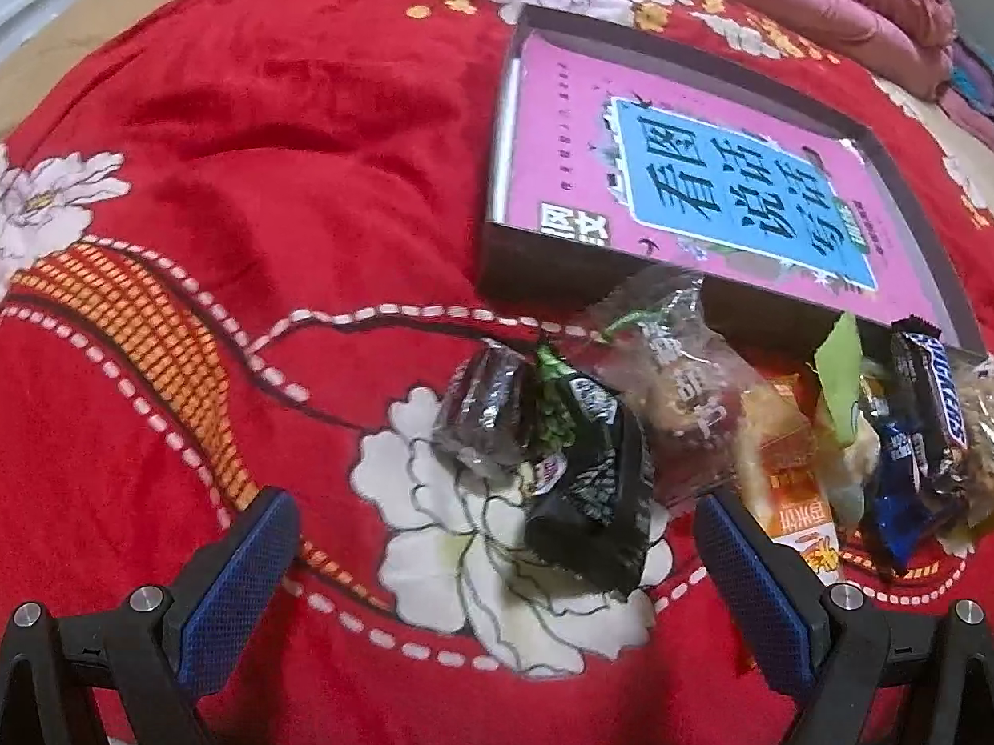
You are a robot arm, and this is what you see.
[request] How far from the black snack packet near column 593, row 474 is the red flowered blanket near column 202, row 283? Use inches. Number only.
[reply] 6
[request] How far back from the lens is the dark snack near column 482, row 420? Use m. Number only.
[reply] 0.14
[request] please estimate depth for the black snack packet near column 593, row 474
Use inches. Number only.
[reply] 5
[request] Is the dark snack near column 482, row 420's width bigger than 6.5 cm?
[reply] No.
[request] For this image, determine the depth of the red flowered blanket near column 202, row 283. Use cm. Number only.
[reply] 15
